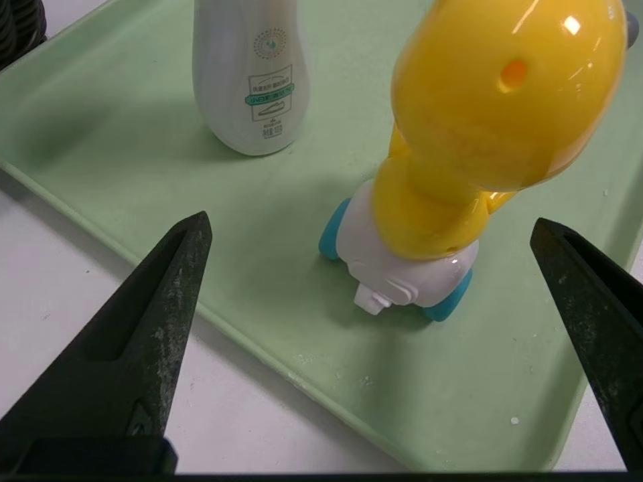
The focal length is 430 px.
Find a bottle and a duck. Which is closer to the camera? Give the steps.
Bottle: pixel (252, 73), depth: about 15.0 cm
Duck: pixel (499, 101), depth: about 8.5 cm
Depths: 8.5 < 15.0
Closer to the camera: duck
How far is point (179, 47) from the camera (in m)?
0.217
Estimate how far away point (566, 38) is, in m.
0.082
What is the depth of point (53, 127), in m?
0.190
